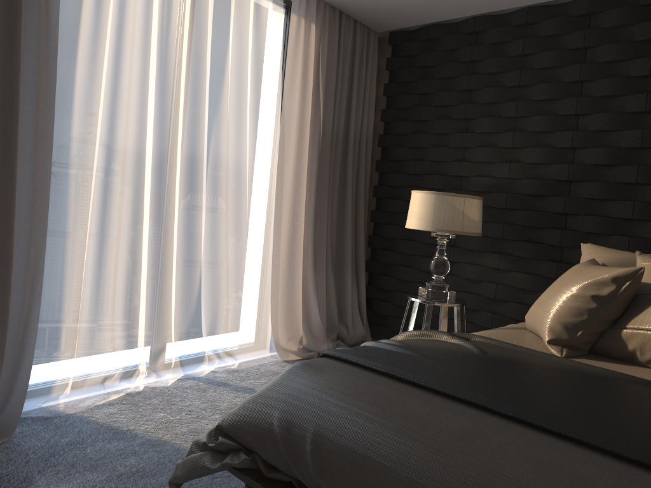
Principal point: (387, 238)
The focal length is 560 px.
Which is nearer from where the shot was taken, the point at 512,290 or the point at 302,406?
the point at 302,406

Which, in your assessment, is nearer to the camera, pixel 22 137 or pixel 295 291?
pixel 22 137

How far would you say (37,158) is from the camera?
2388 mm

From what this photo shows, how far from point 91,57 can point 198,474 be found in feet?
6.45

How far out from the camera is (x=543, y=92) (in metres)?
3.48

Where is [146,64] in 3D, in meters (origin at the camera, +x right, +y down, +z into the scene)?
(-1.21, -0.88, 2.82)

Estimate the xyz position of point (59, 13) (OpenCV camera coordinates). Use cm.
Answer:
(-145, -100, 247)

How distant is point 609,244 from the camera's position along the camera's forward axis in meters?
3.21

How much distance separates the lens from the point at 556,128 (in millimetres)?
3432

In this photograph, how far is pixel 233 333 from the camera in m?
3.60

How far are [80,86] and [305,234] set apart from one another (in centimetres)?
172

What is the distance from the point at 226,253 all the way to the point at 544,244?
1960 mm

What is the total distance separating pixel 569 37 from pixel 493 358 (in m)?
2.32

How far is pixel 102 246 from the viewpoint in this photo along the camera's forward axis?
2779 millimetres

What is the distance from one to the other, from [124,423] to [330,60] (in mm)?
2679

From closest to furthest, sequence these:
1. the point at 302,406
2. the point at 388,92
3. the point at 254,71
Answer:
1. the point at 302,406
2. the point at 254,71
3. the point at 388,92

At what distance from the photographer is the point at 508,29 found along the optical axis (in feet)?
12.0

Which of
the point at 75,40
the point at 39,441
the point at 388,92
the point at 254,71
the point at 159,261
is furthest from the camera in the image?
the point at 388,92

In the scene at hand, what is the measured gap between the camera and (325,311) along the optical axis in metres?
4.08

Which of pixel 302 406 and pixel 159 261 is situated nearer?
pixel 302 406

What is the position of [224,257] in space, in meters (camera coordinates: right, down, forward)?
(-0.99, 0.12, 3.40)

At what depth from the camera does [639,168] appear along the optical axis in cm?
309

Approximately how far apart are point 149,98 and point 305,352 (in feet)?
6.56
